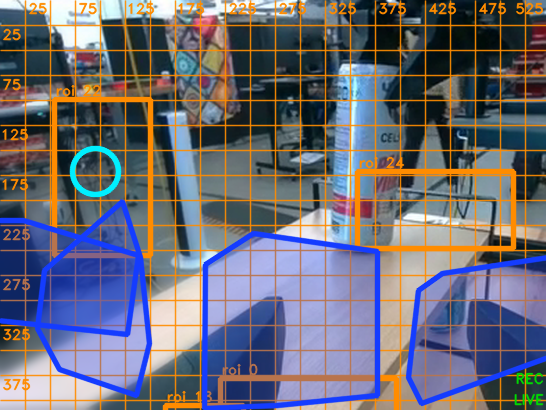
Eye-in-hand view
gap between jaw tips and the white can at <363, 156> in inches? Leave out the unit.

10.4

